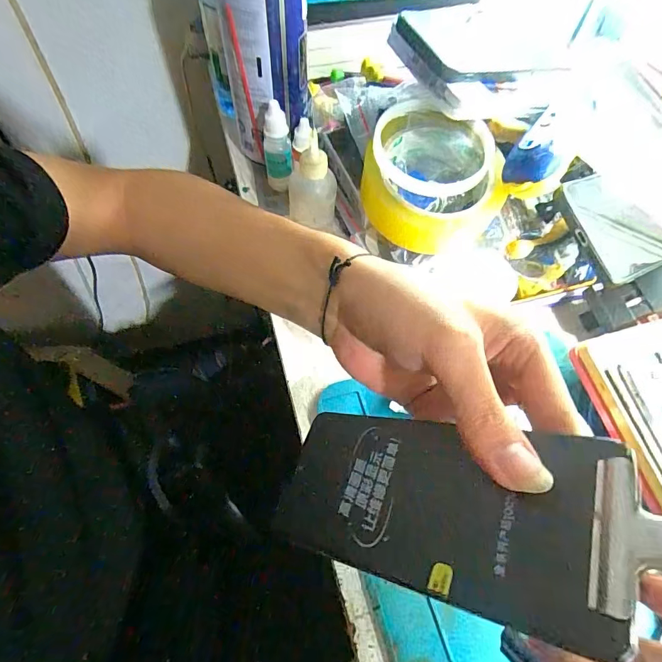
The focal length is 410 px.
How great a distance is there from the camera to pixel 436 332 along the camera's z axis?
18.0 centimetres

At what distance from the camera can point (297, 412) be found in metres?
0.289

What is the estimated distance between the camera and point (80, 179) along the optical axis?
1.082 ft

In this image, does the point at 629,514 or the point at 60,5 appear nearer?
the point at 629,514

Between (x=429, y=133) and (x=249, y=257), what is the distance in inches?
6.56

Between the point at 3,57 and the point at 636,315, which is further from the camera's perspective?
the point at 3,57

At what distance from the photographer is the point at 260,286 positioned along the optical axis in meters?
0.277

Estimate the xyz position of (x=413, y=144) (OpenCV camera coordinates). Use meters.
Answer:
(0.063, -0.143, 0.318)

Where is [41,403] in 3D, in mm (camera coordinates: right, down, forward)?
(-253, 63, 360)

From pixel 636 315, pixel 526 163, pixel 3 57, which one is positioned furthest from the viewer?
pixel 3 57

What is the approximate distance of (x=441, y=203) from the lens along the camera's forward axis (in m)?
0.307

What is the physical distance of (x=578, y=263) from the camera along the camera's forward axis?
0.335 m

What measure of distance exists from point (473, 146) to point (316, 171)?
12.3 cm

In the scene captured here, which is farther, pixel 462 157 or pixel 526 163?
pixel 462 157

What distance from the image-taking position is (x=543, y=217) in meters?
0.344

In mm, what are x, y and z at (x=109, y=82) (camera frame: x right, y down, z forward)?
(-311, -350, 582)

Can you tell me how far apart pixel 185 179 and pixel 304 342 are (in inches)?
6.29

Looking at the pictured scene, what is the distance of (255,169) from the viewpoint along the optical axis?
0.404 metres

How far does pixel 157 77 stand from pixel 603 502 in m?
0.666

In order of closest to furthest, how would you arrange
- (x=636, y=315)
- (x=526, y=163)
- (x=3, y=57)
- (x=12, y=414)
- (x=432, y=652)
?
(x=432, y=652) < (x=526, y=163) < (x=636, y=315) < (x=12, y=414) < (x=3, y=57)

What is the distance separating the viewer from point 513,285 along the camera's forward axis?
0.324m

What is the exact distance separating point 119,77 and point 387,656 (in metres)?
0.712

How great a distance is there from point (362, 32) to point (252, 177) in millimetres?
172
